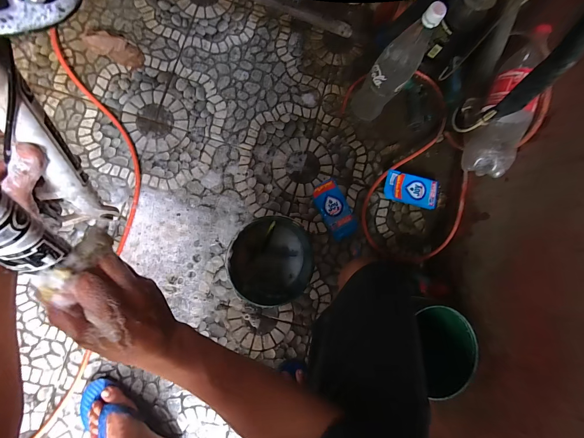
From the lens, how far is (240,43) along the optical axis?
0.75m

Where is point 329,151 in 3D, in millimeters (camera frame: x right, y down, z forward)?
(105, -188, 750)

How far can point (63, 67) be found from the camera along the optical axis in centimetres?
67.4

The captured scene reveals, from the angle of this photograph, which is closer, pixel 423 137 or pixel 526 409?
pixel 526 409

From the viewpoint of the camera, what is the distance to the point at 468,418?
521 millimetres

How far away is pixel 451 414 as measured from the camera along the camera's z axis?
0.55 meters

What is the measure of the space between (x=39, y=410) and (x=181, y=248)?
453mm

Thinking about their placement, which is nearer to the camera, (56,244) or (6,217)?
(6,217)

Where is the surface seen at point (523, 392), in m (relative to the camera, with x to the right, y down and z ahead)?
(0.373, 0.279, 0.434)

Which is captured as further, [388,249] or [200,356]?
[388,249]

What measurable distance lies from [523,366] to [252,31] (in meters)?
0.96

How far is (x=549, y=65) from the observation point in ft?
1.26

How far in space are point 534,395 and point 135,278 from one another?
0.59m

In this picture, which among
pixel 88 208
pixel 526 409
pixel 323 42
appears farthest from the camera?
pixel 323 42

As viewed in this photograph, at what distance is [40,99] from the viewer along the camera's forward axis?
0.66 m

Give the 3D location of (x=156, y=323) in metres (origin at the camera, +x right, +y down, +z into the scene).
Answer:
(-0.145, 0.112, 0.289)

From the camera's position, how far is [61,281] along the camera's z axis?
0.794 feet

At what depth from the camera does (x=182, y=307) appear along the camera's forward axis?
65.4 centimetres

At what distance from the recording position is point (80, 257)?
0.834 feet

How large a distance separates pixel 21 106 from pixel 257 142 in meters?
0.52

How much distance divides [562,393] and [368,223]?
1.516ft

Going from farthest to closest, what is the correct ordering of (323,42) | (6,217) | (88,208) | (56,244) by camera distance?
(323,42) → (88,208) → (56,244) → (6,217)

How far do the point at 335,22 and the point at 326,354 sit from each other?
0.82m
